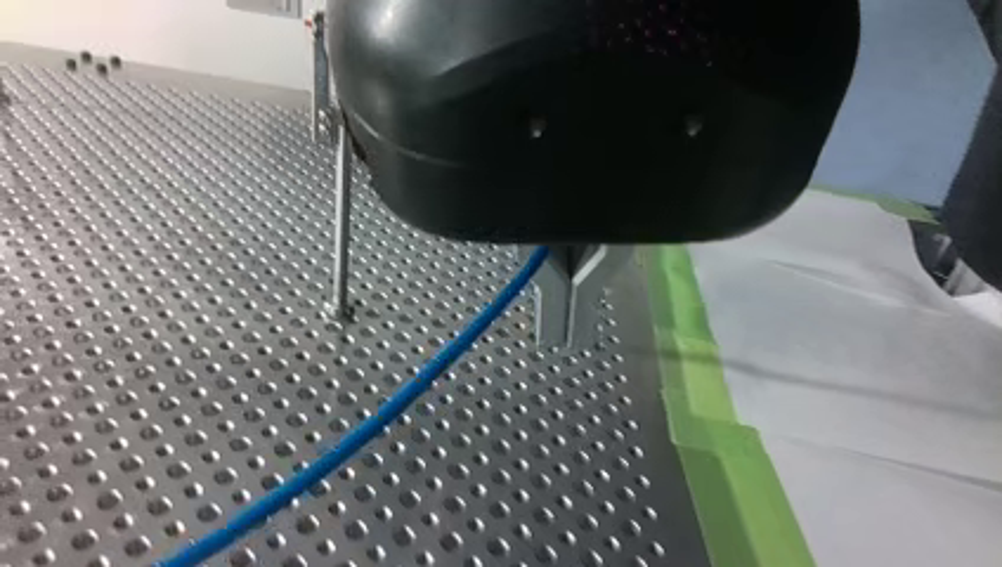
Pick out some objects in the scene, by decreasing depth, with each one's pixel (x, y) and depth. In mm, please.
green tape: [913, 211]; 788 mm
white paper sheet: [875, 395]; 464 mm
thin metal post: [343, 168]; 383 mm
green tape: [745, 516]; 344 mm

